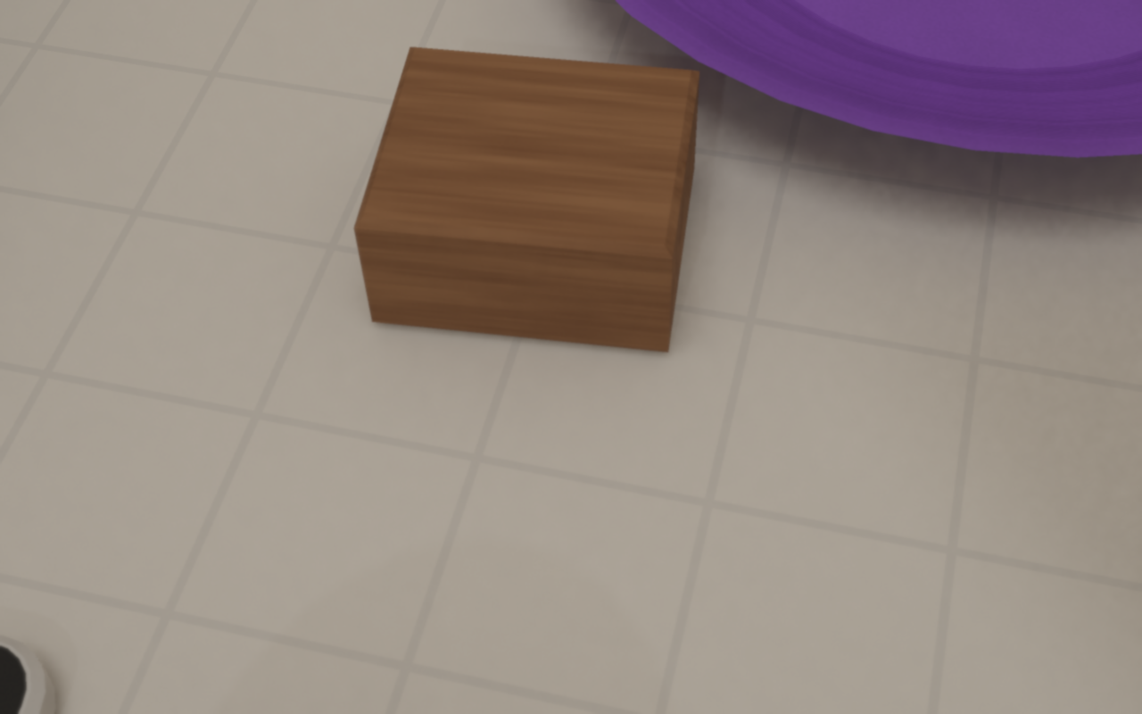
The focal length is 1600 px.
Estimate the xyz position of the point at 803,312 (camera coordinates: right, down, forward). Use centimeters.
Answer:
(3.8, -0.7, 26.1)

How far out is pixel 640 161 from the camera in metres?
0.247

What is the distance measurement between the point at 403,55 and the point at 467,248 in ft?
0.240

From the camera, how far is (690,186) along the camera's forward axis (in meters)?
0.273

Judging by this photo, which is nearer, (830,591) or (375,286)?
(830,591)

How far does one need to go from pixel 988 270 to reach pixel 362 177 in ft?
0.357

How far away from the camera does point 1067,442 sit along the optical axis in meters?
0.244

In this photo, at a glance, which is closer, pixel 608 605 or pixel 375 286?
pixel 608 605

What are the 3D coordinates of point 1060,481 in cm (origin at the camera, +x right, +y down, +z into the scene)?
(7.3, 1.9, 24.0)

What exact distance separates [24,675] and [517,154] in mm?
104

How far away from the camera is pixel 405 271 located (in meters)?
0.248

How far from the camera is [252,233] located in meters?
0.274

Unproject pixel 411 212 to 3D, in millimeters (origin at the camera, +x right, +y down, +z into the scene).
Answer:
(-24, -22, 242)

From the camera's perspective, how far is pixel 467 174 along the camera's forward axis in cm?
24.6

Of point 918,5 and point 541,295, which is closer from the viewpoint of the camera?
point 541,295

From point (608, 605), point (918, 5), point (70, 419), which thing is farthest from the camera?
point (918, 5)

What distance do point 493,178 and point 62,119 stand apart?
0.095m

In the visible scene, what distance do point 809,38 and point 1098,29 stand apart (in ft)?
0.180

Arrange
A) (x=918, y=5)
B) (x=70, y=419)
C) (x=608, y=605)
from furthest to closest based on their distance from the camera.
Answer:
(x=918, y=5), (x=70, y=419), (x=608, y=605)

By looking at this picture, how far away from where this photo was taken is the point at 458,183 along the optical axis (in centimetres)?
24.5

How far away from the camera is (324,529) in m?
0.237

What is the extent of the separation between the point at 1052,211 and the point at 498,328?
9.7 centimetres

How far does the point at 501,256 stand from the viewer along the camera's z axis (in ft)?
0.794
